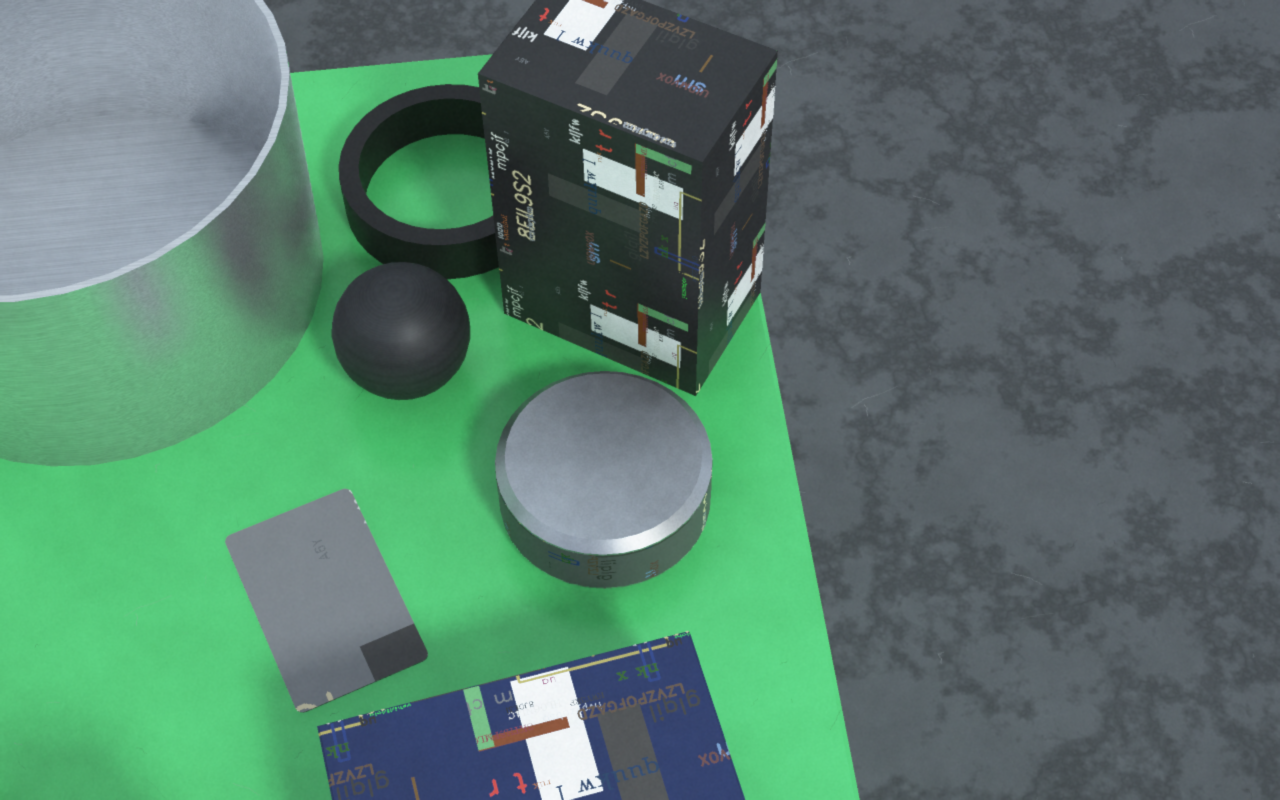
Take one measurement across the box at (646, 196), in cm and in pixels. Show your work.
Physical size: about 11.1 cm
Edges: (490, 185), (766, 205)
Size in pixels = sqrt((766 - 490)^2 + (205 - 185)^2) = 277 px
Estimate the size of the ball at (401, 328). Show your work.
Physical size: about 5.5 cm
Edges: (401, 262), (401, 399)
Size in pixels = 399 - 262 = 137 px
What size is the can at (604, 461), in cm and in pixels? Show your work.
Physical size: about 8.8 cm
Edges: (604, 371), (604, 588)
Size in pixels = 588 - 371 = 217 px
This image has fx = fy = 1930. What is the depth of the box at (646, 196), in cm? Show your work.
Depth = focal length * physical size / size in pixels = 1930 * 11.1 / 277 = 77.3 cm
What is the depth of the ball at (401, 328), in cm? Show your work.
Depth = focal length * physical size / size in pixels = 1930 * 5.5 / 137 = 77.5 cm
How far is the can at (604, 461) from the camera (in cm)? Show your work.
Depth = focal length * physical size / size in pixels = 1930 * 8.8 / 217 = 78.3 cm
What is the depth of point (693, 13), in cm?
187.4
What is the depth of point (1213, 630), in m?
1.50
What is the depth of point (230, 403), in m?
0.80
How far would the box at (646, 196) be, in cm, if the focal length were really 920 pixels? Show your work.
Depth = focal length * physical size / size in pixels = 920 * 11.1 / 277 = 36.9 cm
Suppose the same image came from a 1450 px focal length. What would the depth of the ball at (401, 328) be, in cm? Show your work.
Depth = focal length * physical size / size in pixels = 1450 * 5.5 / 137 = 58.2 cm
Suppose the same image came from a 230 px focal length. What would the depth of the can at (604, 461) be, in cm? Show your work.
Depth = focal length * physical size / size in pixels = 230 * 8.8 / 217 = 9.3 cm
